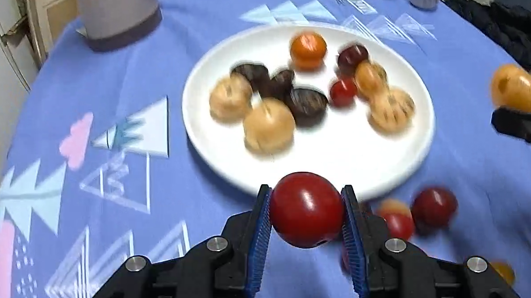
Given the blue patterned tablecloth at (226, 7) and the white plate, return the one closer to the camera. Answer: The white plate
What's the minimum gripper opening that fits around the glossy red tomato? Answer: 3.0cm
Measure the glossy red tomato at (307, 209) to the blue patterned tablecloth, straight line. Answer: 47.1cm
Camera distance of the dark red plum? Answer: 18.9cm
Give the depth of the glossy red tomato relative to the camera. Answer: 10.0cm
